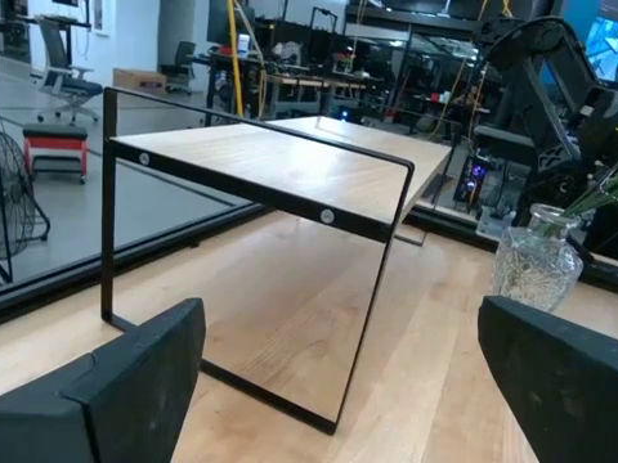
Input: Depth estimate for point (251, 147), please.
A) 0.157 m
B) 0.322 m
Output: B
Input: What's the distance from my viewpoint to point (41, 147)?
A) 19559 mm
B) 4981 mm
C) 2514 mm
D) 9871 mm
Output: C
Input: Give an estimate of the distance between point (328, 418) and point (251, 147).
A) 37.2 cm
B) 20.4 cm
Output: B
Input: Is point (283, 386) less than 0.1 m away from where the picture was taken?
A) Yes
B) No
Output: B
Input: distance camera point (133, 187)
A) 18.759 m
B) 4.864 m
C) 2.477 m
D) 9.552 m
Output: C
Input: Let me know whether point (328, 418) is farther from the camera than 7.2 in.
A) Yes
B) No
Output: A
